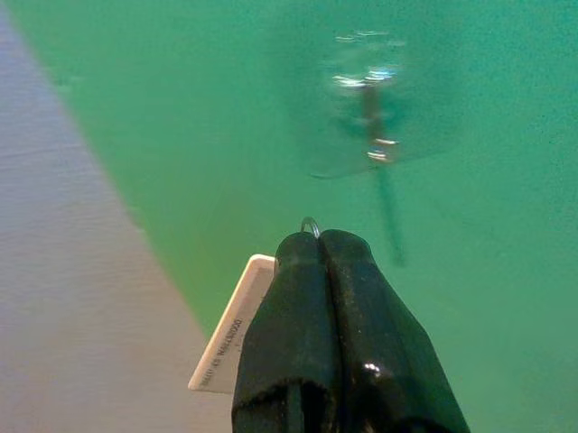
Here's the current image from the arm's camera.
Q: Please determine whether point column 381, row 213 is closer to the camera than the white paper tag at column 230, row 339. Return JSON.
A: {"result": false}
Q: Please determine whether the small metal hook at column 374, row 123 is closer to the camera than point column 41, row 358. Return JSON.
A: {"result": true}
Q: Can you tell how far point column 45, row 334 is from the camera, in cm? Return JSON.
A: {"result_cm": 22}
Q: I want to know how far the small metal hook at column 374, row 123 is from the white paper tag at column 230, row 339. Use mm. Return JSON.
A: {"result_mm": 89}
